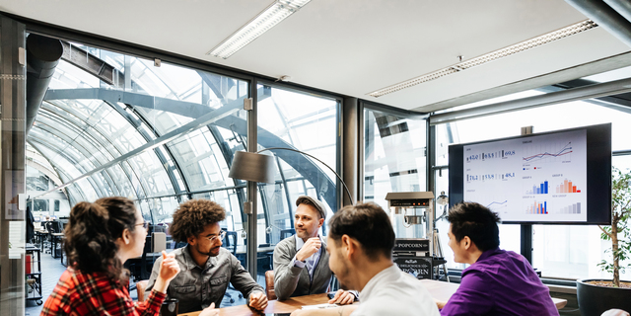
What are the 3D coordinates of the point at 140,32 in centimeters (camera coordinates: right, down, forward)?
(-149, -107, 360)

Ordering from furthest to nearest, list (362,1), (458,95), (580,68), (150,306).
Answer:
(458,95), (580,68), (362,1), (150,306)

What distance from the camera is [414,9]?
3.11 m

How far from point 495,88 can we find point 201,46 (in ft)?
11.6

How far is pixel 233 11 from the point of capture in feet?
10.4

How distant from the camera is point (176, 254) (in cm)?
260

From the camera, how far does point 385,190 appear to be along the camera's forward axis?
239 inches

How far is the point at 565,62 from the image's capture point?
4230 millimetres

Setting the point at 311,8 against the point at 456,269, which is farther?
the point at 456,269

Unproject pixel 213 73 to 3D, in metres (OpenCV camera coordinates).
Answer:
(-1.10, -0.91, 4.54)

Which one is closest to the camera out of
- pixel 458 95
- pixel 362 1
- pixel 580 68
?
pixel 362 1

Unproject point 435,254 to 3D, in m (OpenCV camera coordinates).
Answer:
(1.47, 1.18, 5.19)

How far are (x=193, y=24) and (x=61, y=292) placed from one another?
99.7 inches

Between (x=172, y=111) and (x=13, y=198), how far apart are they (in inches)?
61.8

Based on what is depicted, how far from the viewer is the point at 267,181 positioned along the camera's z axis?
4.23 metres

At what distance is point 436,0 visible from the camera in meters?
2.98

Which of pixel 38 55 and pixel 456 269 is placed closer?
pixel 38 55

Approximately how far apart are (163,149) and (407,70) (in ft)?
8.72

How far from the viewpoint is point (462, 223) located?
7.68 ft

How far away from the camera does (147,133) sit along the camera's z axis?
4148mm

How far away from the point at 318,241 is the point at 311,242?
51 millimetres

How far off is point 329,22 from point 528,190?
10.8ft

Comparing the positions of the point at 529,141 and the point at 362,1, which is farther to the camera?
the point at 529,141
